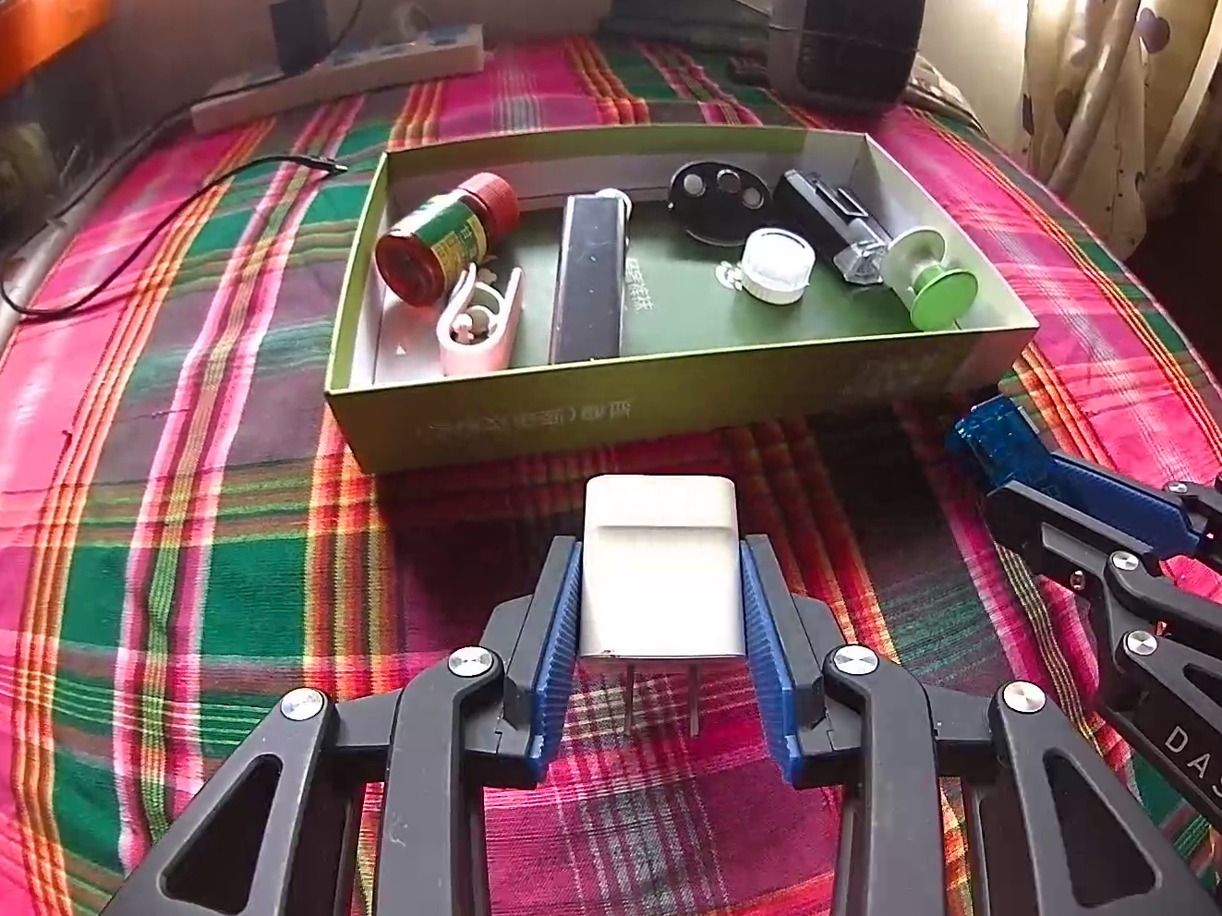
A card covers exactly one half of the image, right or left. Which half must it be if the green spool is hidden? right
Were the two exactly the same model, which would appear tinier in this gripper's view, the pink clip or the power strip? the power strip
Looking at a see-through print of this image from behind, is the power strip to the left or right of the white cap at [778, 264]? right
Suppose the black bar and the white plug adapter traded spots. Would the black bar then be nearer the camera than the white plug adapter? yes
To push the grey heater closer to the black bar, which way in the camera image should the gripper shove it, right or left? left
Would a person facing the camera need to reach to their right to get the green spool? no
